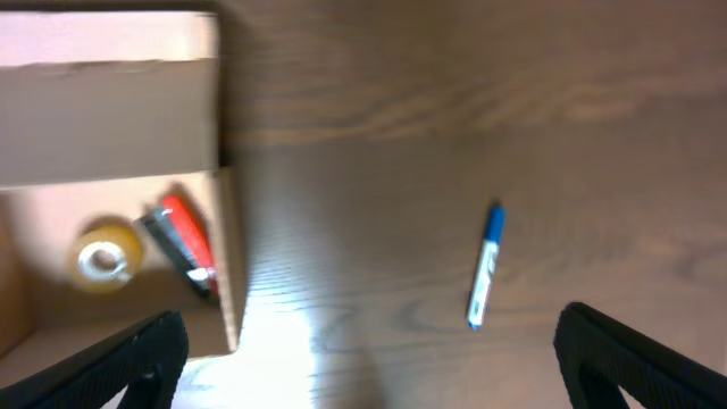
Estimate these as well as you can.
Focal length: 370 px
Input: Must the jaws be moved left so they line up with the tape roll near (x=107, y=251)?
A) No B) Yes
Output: B
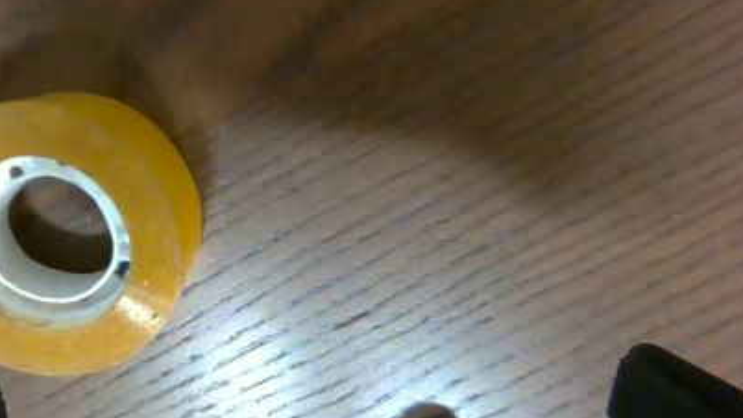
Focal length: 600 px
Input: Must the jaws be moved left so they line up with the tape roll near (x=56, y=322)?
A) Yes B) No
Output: A
